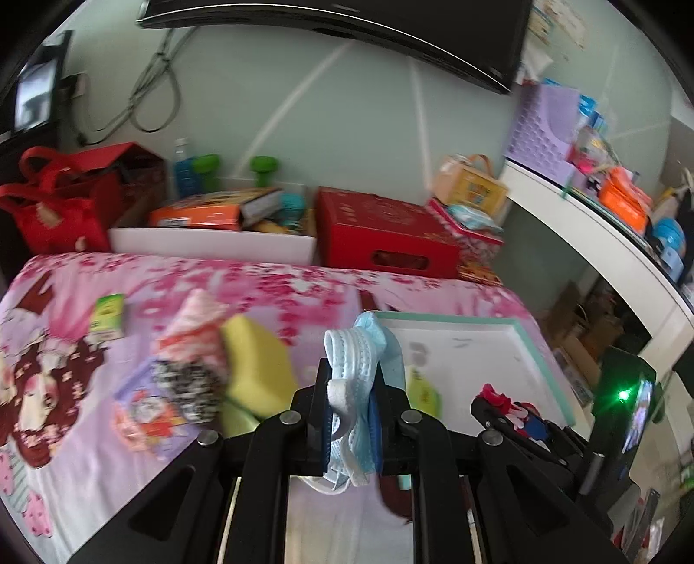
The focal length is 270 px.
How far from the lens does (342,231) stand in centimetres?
51.7

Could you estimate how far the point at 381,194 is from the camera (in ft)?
2.46

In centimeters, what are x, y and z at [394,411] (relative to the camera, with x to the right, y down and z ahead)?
(1.6, 3.7, 8.2)

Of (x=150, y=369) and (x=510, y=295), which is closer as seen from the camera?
(x=150, y=369)

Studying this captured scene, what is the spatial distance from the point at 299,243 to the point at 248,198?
12.9 centimetres

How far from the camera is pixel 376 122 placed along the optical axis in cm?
60.2

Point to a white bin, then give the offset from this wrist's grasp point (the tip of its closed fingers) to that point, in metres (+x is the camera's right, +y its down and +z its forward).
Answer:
(208,243), offset (-0.237, -0.130, 0.281)

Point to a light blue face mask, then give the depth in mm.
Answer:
[356, 360], 102 mm

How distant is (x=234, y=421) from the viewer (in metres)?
0.20

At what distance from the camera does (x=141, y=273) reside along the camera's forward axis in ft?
1.09

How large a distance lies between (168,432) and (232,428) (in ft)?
0.20

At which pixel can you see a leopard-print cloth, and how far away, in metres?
(191, 386), 0.158 metres

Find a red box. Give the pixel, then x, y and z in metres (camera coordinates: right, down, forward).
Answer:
(382, 237), at (0.076, -0.129, 0.545)

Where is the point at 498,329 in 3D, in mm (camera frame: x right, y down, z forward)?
(276, 56, 426)

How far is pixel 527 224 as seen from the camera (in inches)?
36.64

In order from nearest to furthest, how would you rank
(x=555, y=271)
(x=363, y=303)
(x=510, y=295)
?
(x=363, y=303), (x=510, y=295), (x=555, y=271)

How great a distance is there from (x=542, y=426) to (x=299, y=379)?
25.7cm

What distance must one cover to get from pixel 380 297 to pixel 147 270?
389 millimetres

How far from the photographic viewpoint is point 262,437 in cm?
6.6

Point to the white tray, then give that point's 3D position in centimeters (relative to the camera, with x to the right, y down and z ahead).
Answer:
(512, 328), at (31.2, 5.5, 42.8)

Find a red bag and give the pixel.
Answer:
(57, 208)

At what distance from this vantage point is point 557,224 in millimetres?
515

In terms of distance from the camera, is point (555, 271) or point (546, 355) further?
point (555, 271)
